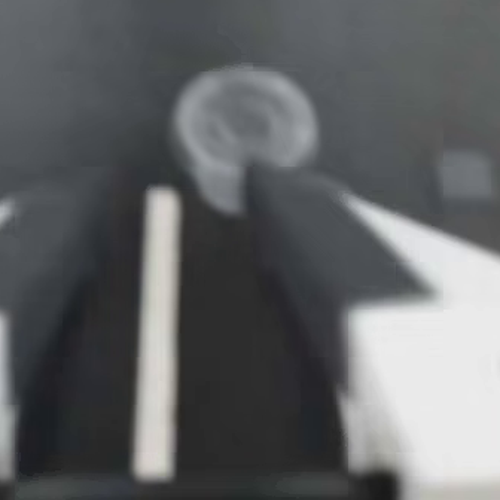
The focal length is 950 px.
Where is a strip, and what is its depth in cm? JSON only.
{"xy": [159, 322], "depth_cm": 29.5}
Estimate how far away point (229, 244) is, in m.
0.311
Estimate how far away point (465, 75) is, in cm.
35.8
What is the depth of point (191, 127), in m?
0.304
